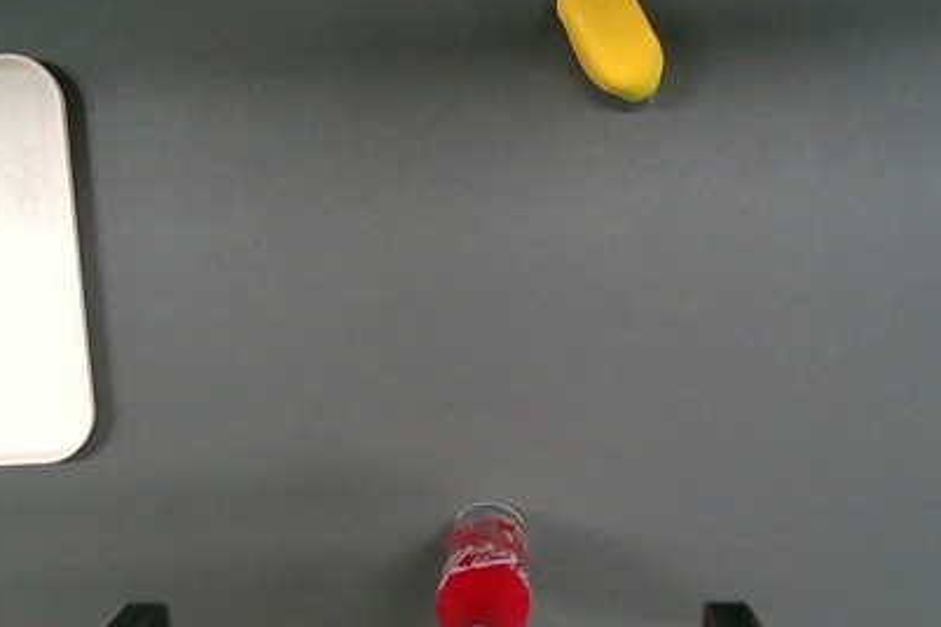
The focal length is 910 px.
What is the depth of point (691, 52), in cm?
56.9
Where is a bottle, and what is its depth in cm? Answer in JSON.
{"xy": [485, 579], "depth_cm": 47.9}
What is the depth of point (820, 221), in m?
0.57
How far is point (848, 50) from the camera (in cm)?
56.5
